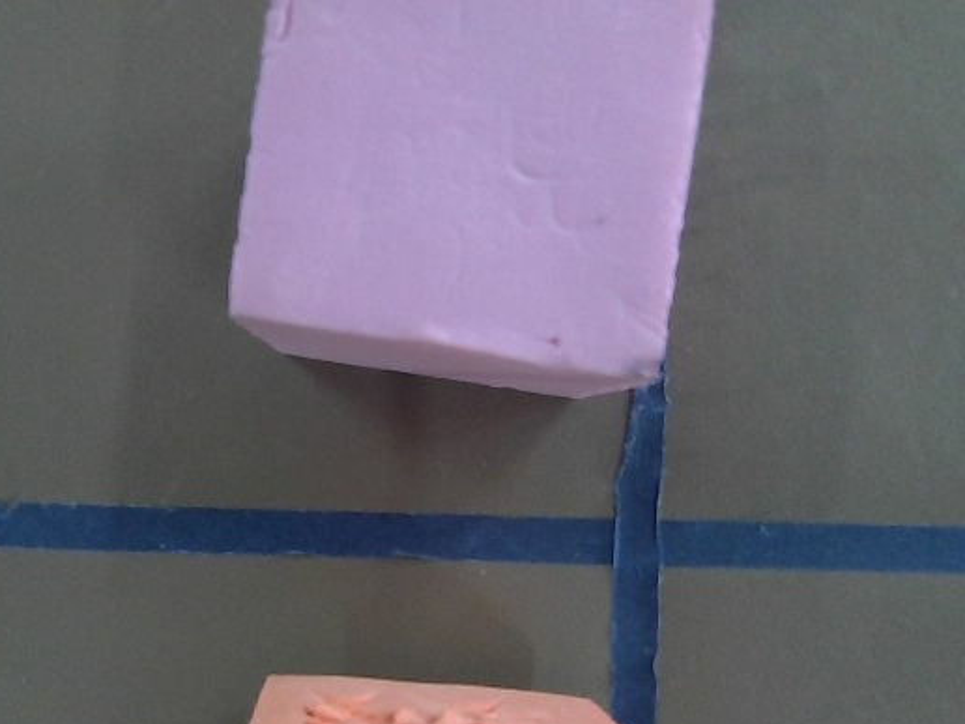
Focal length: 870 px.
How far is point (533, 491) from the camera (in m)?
0.181
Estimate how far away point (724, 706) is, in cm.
18.1
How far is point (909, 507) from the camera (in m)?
0.180
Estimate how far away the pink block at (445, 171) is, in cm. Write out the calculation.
True size ≈ 6.3 cm
Edge pixels: (250, 144), (685, 205)
Size in the image = √((685 - 250)² + (205 - 144)²) = 439 px
Depth = focal length × true size / size in the image = 870 × 6.3 / 439 = 12.5 cm
